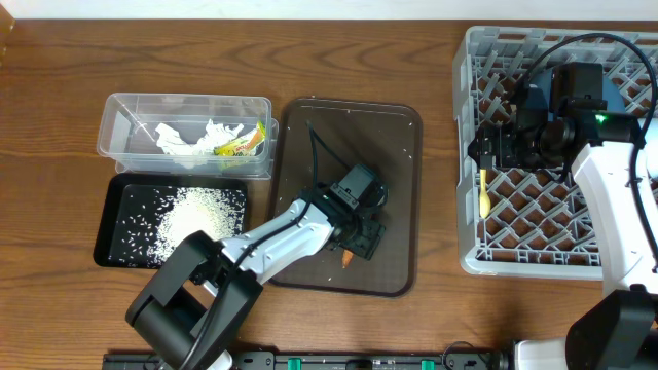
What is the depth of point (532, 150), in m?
0.666
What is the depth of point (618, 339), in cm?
41.5
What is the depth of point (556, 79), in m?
0.625
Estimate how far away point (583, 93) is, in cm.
59.1
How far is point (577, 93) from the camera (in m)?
0.591
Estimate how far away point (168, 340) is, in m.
0.452
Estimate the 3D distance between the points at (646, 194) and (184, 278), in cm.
47.1
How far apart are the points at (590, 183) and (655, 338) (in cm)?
16.5
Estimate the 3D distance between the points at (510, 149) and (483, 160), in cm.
4.2
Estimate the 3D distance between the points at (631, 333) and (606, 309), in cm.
2.7
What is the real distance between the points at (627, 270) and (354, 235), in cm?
40.5
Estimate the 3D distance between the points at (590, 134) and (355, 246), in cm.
40.3
